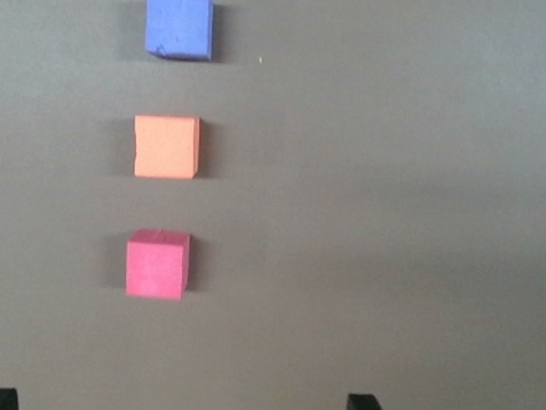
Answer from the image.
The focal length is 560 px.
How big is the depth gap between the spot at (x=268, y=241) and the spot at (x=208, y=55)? approximately 8.3 cm
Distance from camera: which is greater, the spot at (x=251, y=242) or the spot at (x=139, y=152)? the spot at (x=251, y=242)
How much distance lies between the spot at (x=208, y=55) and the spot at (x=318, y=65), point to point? approximately 12.3 cm
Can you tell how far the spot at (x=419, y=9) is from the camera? approximately 59.5 cm
